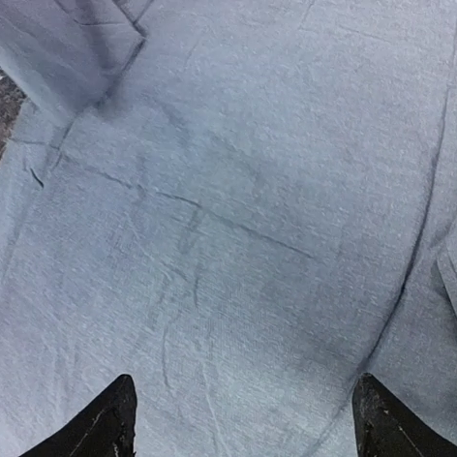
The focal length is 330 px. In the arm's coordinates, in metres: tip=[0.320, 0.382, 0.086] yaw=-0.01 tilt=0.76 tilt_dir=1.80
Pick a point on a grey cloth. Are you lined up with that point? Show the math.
Grey cloth: pixel (305, 199)
Where the gripper would land if it went straight down: (275, 365)
Offset right in the image ≈ 0.018 m
Offset up in the image ≈ 0.087 m
Image right, in the arm's axes = (cos(yaw), sin(yaw)) = (cos(-0.01), sin(-0.01)) = (1.000, -0.010)
Image up, in the arm's axes = (-sin(yaw), cos(yaw)) = (0.010, 1.000)
Move = offset right × image right + offset up × image up = 0.018 × (1.000, -0.010) + 0.087 × (0.010, 1.000) = (0.019, 0.087) m
Target = tip + move = (0.320, 0.382) + (0.019, 0.087) = (0.339, 0.469) m
Distance to move = √(0.019² + 0.087²) = 0.089 m
Lined up (within 0.02 m)? 0.089 ≥ 0.02, so no
